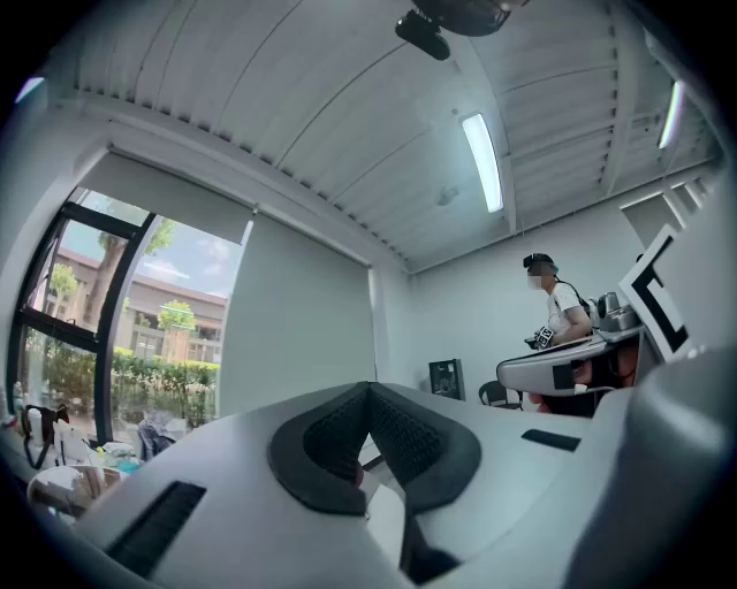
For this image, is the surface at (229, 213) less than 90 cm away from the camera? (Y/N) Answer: N
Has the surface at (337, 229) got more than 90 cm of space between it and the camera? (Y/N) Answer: Y
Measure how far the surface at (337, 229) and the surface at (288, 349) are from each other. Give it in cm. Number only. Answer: 149.5
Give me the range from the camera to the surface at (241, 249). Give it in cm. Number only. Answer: 131.0
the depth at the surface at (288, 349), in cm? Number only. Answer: 138.0
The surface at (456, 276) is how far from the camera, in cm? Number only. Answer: 274.3
